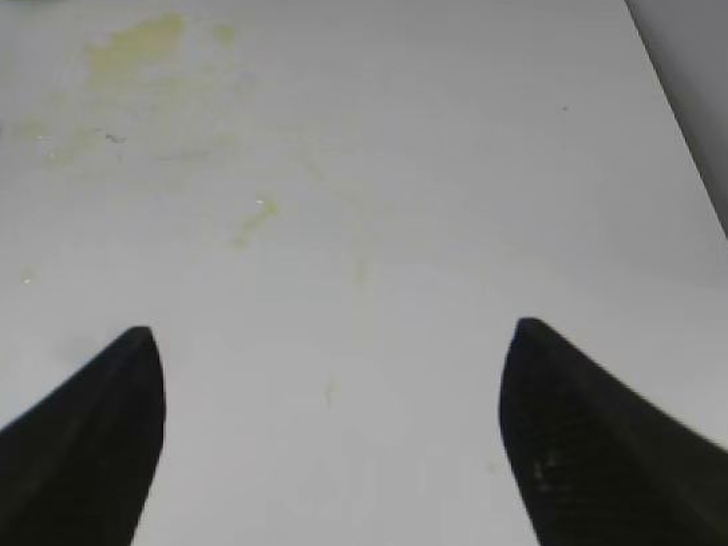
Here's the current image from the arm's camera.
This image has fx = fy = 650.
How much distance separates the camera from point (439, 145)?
45.2 cm.

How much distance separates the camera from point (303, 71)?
48.4 cm.

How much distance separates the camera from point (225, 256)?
37.8 cm.

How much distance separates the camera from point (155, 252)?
37.4 cm.

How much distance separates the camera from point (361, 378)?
34.4 cm.

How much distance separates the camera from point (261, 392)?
33.3 cm.

